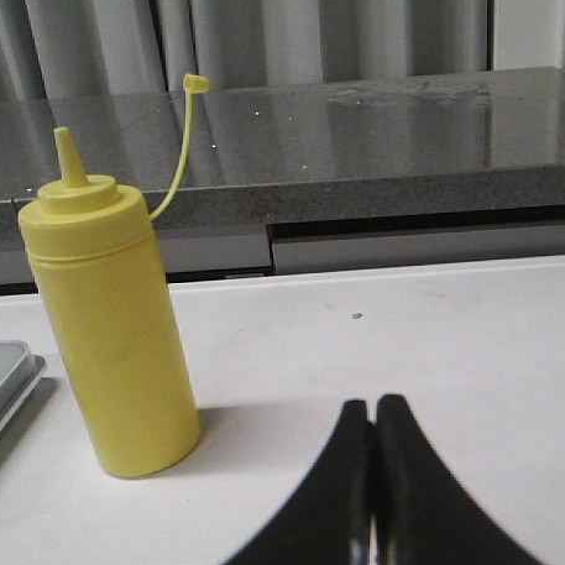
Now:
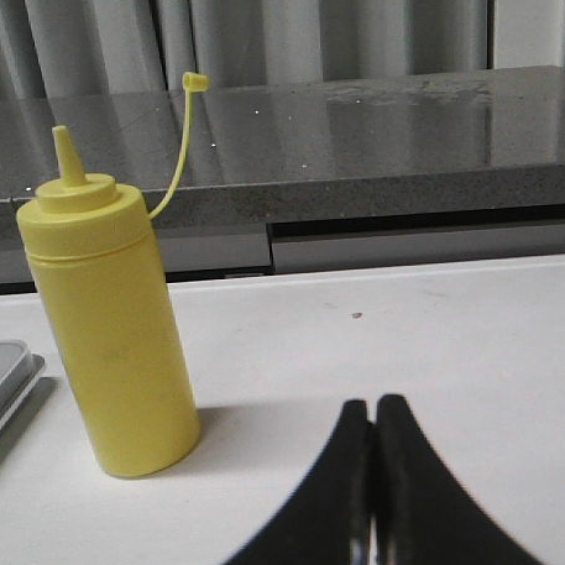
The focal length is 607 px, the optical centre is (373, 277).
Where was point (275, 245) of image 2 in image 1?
[275, 246]
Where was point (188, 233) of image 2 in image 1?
[189, 233]
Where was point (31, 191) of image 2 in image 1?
[32, 191]
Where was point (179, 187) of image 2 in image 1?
[180, 188]
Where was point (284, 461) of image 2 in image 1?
[285, 461]
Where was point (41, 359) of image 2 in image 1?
[42, 359]
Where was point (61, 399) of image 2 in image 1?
[62, 400]
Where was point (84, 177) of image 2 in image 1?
[85, 178]
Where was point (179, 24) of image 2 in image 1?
[180, 25]
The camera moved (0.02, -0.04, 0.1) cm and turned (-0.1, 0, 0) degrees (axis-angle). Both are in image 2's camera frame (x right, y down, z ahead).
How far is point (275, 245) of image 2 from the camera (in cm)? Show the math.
In image 1: (275, 246)
Lens distortion: small
Corrected for the turn = (275, 246) rotated by (0.1, 0, 0) degrees = (275, 245)
Parallax in x = 275 − 275 = 0 px, too small to triangulate
Depth ≈ 60.5 cm
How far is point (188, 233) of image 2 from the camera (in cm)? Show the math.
In image 1: (189, 233)
Lens distortion: small
Corrected for the turn = (189, 233) rotated by (0.1, 0, 0) degrees = (189, 232)
Parallax in x = 189 − 188 = 1 px, too small to triangulate
Depth ≈ 59.4 cm
